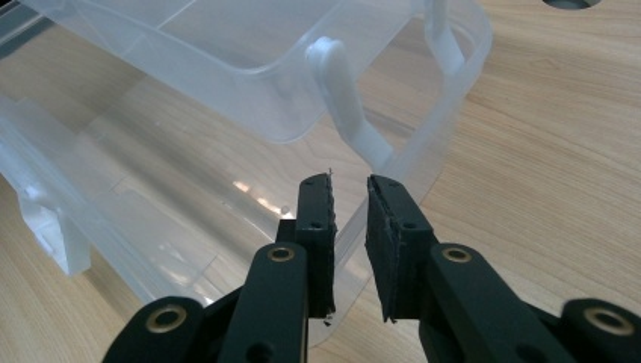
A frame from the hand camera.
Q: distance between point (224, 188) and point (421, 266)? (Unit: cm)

Approx. 20.2cm.

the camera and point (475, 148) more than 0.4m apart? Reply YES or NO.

NO.

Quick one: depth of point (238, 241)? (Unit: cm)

Approx. 22.7cm.

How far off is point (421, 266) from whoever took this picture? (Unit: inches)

Approx. 3.0in.

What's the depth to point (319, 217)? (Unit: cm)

Approx. 8.2cm.

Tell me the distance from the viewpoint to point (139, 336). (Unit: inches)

Approx. 2.0in.

